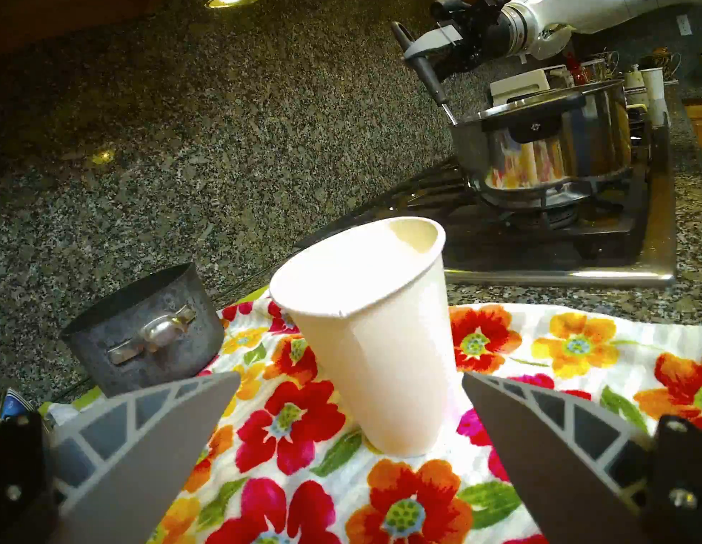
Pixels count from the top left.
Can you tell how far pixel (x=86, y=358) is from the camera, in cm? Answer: I'd estimate 29.2 centimetres.
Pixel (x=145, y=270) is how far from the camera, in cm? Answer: Around 49.1 centimetres.
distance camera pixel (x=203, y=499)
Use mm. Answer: Roughly 188 millimetres.
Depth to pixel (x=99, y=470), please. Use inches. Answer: Somewhere near 2.3 inches.
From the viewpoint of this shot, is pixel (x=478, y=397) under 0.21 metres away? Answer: yes
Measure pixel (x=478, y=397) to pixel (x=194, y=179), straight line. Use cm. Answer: I get 55.3 centimetres.
